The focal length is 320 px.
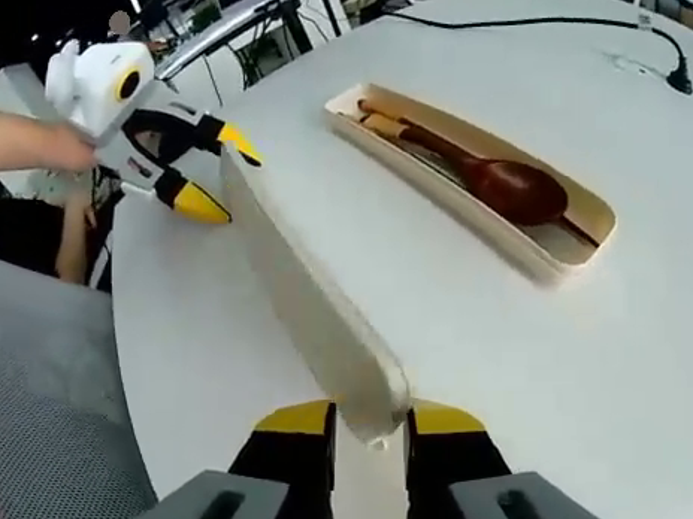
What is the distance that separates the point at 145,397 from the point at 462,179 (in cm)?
27.3

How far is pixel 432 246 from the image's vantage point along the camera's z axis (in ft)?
0.57

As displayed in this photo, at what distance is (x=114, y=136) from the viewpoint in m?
0.19

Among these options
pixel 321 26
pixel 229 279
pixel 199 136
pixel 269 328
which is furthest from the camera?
pixel 321 26

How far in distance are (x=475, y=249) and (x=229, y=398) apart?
166 mm

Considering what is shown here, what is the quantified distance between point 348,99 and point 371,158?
3.23 inches

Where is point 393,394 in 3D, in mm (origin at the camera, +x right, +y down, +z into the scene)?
(15, 45, 98)

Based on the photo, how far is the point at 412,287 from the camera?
16.5 centimetres

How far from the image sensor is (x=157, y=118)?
0.22 metres

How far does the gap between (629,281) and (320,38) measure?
2.02m

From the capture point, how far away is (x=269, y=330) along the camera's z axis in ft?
0.60

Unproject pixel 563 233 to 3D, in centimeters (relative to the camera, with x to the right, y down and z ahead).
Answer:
(11.8, -1.5, 14.2)

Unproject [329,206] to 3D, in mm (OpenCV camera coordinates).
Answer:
(-12, -37, 221)

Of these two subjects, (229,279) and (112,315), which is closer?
(229,279)

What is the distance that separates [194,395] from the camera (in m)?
0.17

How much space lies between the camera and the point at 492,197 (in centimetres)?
15.8

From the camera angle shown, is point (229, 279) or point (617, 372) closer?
point (617, 372)

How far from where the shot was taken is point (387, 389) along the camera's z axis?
0.10m

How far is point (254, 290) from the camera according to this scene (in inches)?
8.00

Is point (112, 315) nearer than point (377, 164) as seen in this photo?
No

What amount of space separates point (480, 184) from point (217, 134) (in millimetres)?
217

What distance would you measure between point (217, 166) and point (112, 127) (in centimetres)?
15.2

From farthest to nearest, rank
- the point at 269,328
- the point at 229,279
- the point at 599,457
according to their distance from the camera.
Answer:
the point at 229,279
the point at 269,328
the point at 599,457
